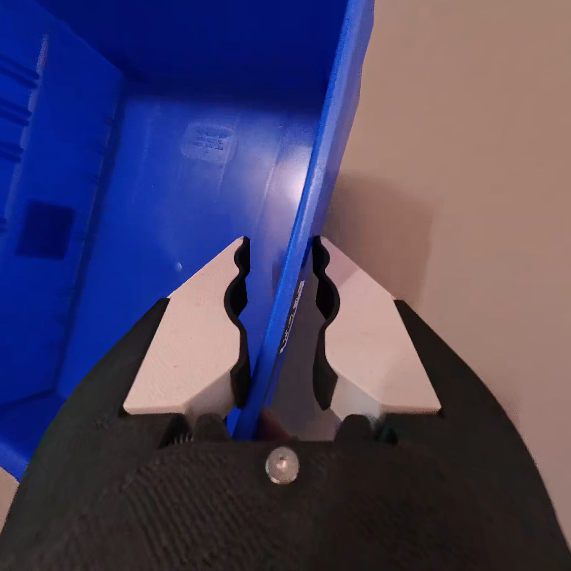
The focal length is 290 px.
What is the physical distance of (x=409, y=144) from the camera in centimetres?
23.4

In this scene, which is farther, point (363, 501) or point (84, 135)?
point (84, 135)

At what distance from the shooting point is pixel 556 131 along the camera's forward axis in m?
0.217

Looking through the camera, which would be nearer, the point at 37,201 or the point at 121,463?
the point at 121,463

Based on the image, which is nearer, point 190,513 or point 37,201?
point 190,513

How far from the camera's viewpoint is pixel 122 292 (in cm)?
21.0

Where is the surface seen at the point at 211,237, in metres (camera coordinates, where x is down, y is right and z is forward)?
(-0.034, -0.051, 0.191)

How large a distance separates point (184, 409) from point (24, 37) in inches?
9.11

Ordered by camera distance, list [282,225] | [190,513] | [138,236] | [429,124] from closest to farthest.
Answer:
[190,513], [282,225], [138,236], [429,124]

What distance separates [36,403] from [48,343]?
0.144 ft

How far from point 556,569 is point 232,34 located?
0.704 feet

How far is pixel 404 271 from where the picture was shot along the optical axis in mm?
233

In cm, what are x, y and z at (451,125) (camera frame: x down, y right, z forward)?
(-13.5, 13.8, 22.9)

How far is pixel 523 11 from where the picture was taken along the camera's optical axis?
22.1 centimetres

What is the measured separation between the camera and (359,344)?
79 mm

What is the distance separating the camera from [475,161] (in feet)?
0.741

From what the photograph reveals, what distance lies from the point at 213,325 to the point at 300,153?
136 millimetres

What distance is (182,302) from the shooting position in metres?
0.091

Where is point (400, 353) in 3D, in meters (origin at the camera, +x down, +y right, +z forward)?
(0.017, 0.030, 0.076)

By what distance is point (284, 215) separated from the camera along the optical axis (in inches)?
7.07

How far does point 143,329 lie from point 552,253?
0.278 metres

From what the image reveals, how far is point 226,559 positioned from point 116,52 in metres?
0.266

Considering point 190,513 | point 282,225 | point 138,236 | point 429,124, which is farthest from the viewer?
point 429,124
